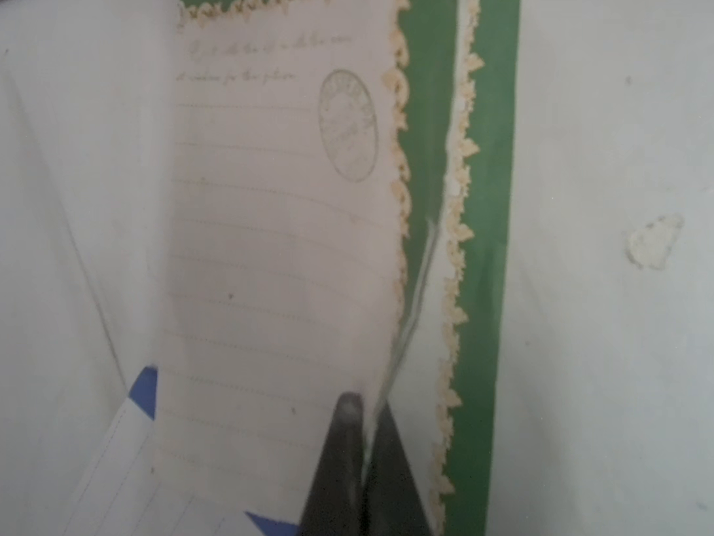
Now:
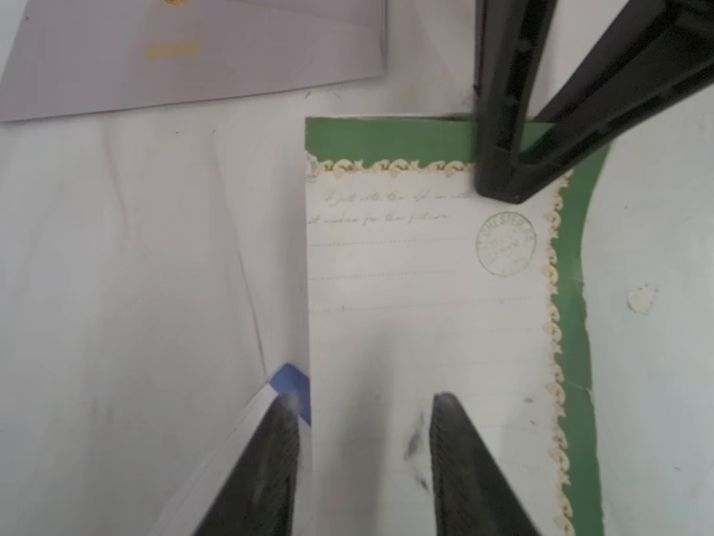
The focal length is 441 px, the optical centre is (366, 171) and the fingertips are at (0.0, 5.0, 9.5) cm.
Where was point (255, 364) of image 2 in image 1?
[110, 373]
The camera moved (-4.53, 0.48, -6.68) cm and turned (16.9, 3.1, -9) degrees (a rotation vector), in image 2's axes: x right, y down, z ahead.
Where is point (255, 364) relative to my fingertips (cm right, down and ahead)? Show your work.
In image 1: (110, 373)
Lens distortion: small
Corrected for the turn = (110, 373) rotated by (-16.9, -3.1, 9) degrees = (-27, 513)
Shift in x = -27 - 255 = -282 px
Pixels from centre = -27 - 366 = -393 px
Depth = (focal length · move right - pixels from centre · move ahead) / shift = (441 · (-4.53) - (-393) · (-6.68)) / (-282) = (-1997.73 - 2625.24) / (-282) = -4622.97 / (-282) = 16.4 cm
Right of the camera ≈ -4.1 cm
Down from the camera ≈ 6.7 cm
From the fingertips = (right, down, depth) - fingertips = (-4.1, 6.7, 16.4) - (0.0, 5.0, 9.5) = (-4.1, 1.7, 6.9) cm
Between the fingers? no
